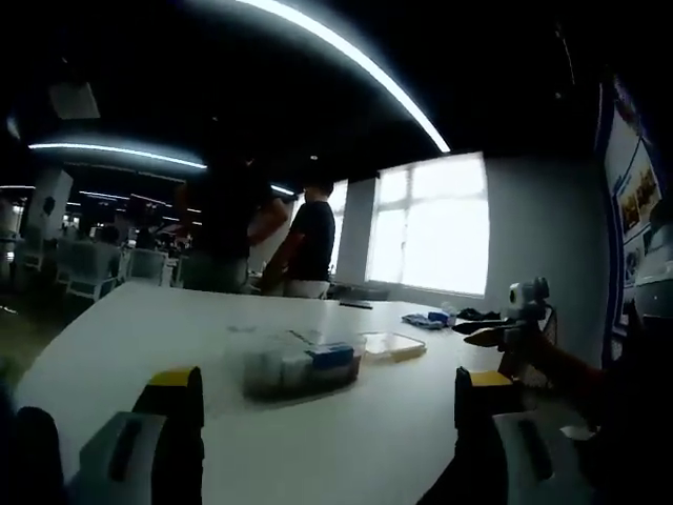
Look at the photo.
1. I need to know which of point column 450, row 217 and point column 253, row 440 is farther from the camera.
point column 450, row 217
2. Need depth of point column 219, row 316 from the camera.
~63 cm
3. Less than 50 cm from the camera: is that where point column 302, row 322 is?
no
4. please estimate depth for point column 348, row 291
~340 cm
5. Who is nearer to the camera, point column 232, row 301 or point column 381, row 110?
point column 232, row 301
